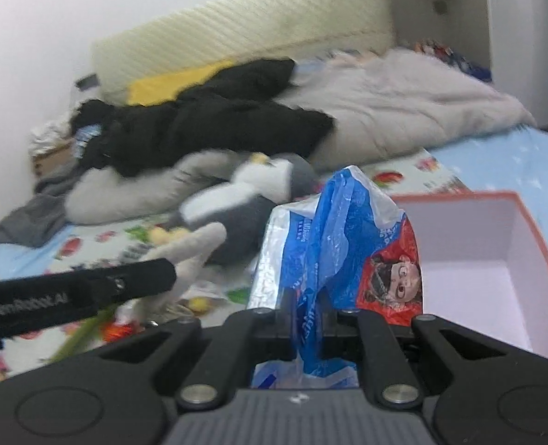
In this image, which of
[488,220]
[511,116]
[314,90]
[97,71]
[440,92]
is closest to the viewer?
[488,220]

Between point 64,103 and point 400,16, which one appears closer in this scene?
point 400,16

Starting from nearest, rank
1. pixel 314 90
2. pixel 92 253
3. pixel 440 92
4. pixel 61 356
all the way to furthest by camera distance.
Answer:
1. pixel 61 356
2. pixel 92 253
3. pixel 440 92
4. pixel 314 90

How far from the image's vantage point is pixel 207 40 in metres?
1.756

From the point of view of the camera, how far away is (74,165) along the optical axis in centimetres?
111.8

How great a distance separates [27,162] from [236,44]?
142.7cm

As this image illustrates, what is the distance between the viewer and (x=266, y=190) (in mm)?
580

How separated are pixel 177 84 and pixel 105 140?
0.969 meters

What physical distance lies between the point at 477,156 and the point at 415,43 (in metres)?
1.519

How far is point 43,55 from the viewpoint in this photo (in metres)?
1.622

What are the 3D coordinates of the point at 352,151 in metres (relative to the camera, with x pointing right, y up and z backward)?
(0.171, 0.157, -0.731)

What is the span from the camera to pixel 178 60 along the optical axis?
5.887 ft

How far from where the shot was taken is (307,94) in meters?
1.001

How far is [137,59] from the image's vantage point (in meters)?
1.772

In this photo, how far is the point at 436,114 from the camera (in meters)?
0.759

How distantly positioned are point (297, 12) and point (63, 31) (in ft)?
4.934

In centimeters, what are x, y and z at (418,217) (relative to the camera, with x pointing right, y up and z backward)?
(18.8, 0.7, -42.1)

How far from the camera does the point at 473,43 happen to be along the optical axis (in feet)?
5.078

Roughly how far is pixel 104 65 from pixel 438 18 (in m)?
2.109

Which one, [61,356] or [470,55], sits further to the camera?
[470,55]

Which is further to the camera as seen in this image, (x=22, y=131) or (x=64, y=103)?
(x=64, y=103)

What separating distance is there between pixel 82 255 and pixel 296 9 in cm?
169.8

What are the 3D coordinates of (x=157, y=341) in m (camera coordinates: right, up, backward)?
(-0.033, -0.033, -0.089)
